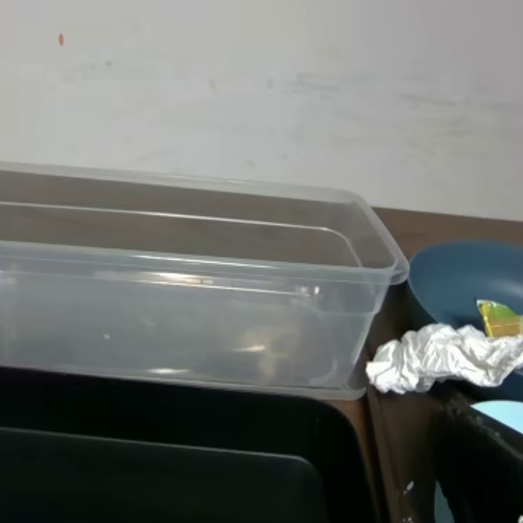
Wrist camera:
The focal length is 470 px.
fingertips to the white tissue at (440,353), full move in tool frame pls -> right: 149 mm; down: 114 mm; forward: 176 mm
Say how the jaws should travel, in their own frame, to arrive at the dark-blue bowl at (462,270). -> right: 236 mm; down: 128 mm; forward: 321 mm
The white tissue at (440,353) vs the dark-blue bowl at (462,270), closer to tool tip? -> the white tissue
